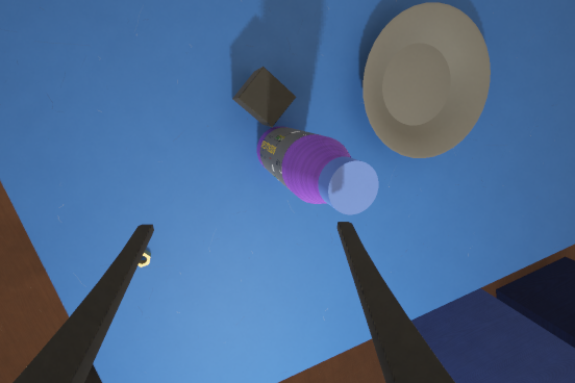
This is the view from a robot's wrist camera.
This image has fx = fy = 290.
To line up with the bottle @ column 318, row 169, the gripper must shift right.
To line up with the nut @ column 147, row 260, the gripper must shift left.
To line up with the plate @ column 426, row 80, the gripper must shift right.
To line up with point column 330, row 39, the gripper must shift right.
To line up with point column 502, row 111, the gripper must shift right.
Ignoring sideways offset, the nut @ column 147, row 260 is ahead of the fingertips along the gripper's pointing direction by 3.2 inches.
